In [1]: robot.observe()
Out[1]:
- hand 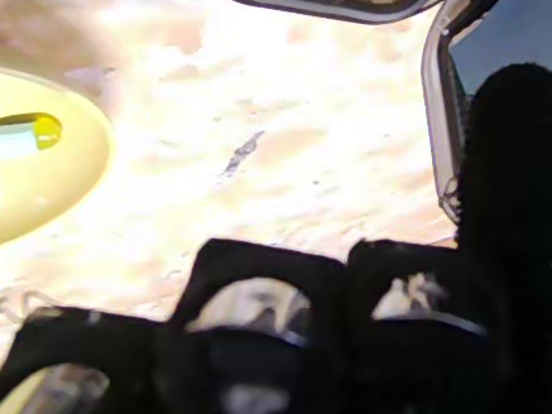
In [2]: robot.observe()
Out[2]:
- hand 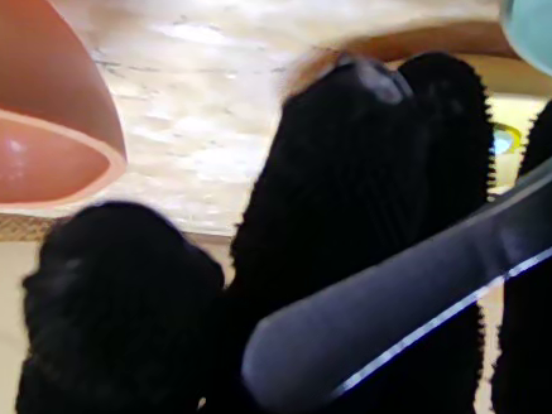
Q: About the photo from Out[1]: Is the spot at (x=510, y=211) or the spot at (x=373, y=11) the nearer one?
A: The spot at (x=510, y=211).
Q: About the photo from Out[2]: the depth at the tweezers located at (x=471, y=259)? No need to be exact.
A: 80 mm.
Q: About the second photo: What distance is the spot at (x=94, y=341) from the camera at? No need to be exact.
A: 73 mm.
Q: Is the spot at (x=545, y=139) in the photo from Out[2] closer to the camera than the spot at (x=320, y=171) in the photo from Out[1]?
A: Yep.
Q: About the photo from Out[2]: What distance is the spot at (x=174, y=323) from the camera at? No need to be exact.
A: 74 mm.
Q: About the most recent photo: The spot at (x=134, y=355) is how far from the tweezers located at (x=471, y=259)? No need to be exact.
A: 39 mm.
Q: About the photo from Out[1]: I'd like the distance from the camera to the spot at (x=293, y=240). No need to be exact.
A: 390 mm.
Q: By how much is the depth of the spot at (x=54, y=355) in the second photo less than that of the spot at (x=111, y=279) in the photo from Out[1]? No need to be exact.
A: 266 mm.
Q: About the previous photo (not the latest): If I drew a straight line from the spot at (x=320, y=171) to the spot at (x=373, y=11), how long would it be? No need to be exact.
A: 153 mm.
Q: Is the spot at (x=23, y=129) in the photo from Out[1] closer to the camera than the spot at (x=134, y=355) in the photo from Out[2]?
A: Nope.
